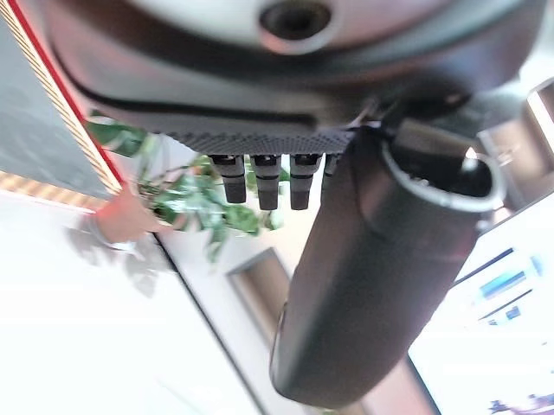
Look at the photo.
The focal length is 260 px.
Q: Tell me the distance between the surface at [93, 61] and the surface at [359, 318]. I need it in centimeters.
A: 7.6
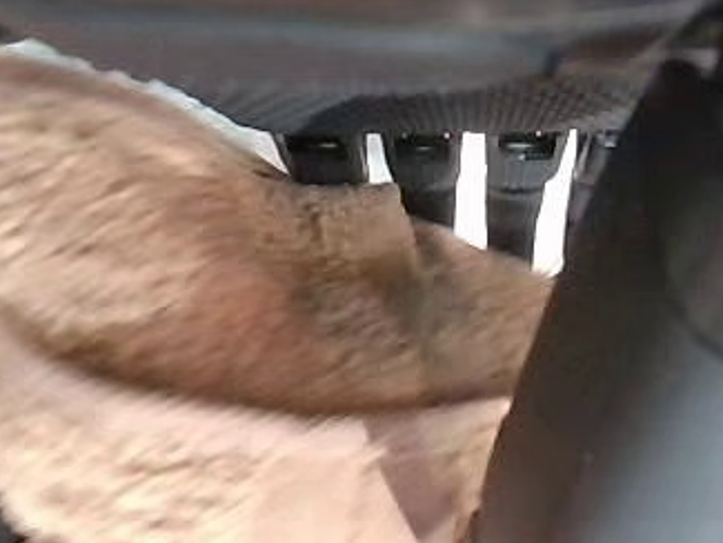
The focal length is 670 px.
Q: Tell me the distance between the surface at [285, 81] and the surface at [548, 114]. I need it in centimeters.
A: 4.0
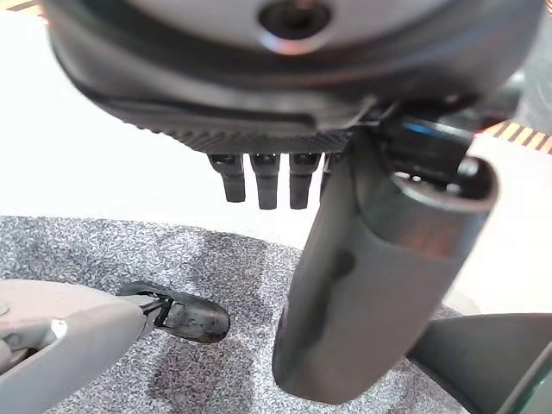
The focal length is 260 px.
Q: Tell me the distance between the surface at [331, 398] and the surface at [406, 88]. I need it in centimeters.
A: 9.5
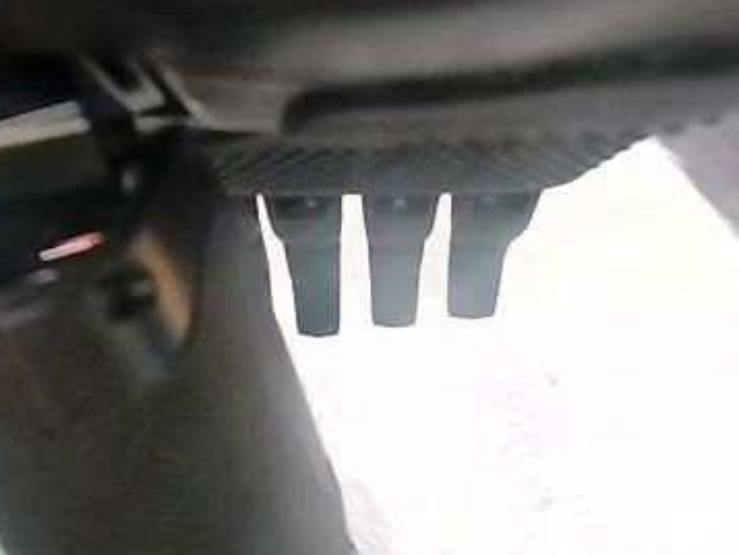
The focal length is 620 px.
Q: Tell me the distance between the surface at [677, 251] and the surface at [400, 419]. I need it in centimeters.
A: 31.6
